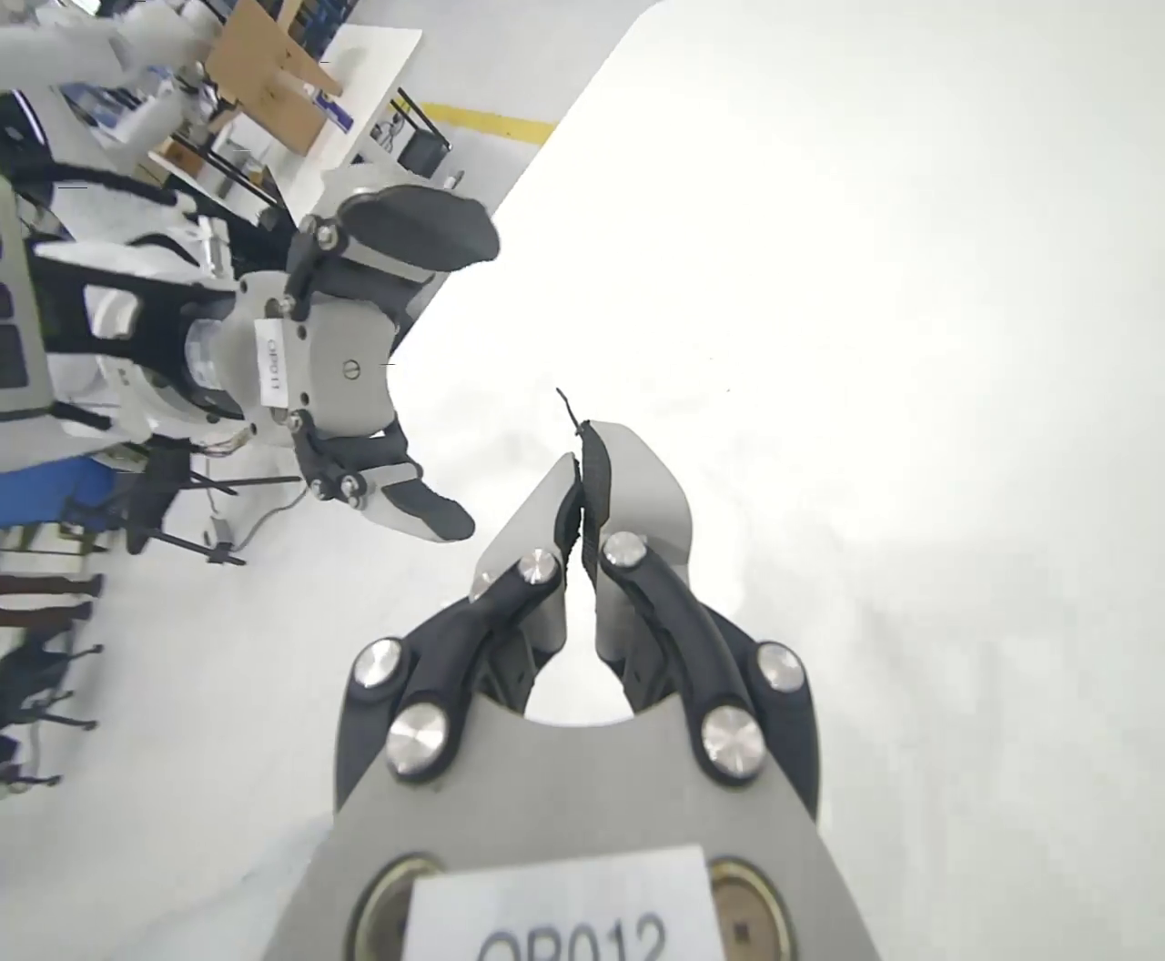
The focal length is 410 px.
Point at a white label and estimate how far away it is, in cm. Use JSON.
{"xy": [644, 905], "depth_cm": 4.6}
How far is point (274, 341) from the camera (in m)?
0.164
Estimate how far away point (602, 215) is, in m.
0.384
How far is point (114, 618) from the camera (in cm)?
271.7
